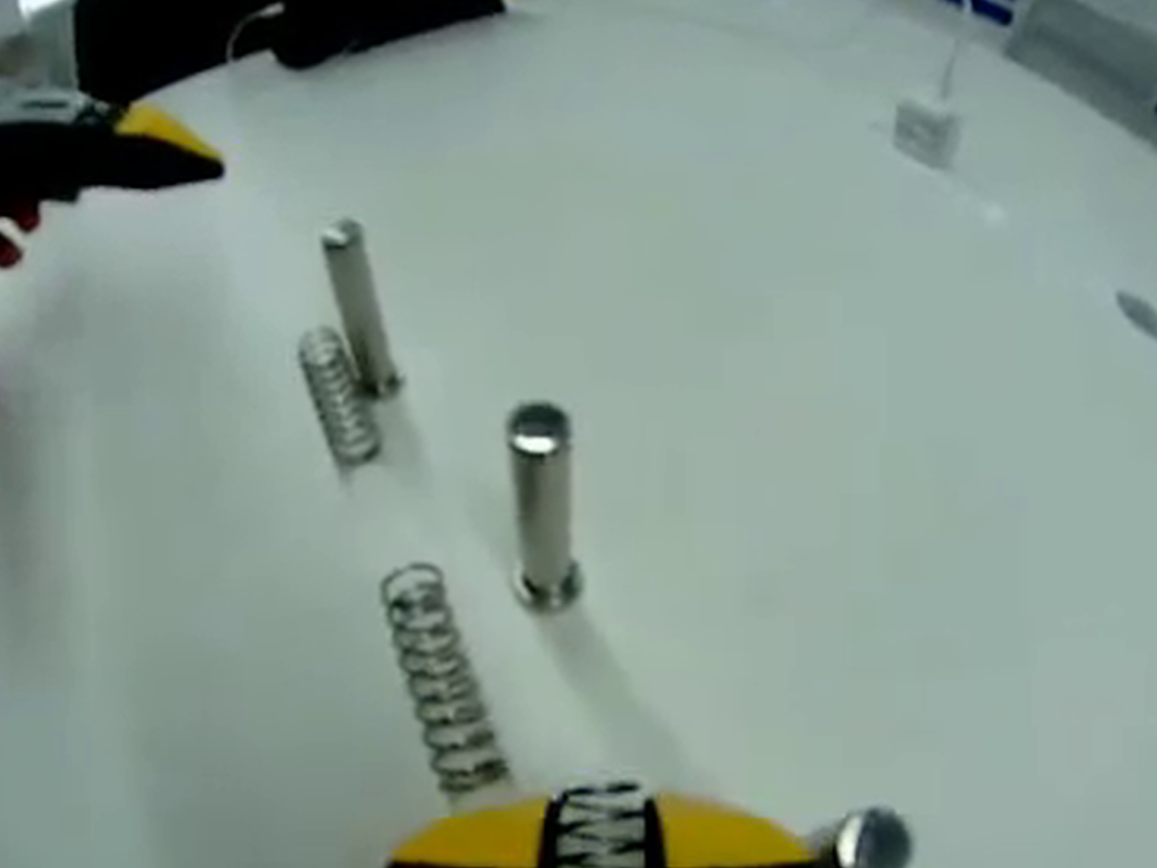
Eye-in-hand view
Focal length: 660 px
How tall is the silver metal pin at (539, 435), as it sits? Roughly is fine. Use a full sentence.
As it sits, the silver metal pin at (539, 435) is 2 in tall.

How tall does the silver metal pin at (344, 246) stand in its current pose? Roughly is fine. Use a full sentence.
The silver metal pin at (344, 246) rises 2 in from the table.

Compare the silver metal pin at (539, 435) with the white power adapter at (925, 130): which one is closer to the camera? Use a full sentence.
Depth-wise, of the silver metal pin at (539, 435) and the white power adapter at (925, 130), the nearer is the silver metal pin.

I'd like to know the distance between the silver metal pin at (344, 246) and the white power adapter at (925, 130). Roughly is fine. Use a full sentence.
The distance of the silver metal pin at (344, 246) from the white power adapter at (925, 130) is about 14 in.

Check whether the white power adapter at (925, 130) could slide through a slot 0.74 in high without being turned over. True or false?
false

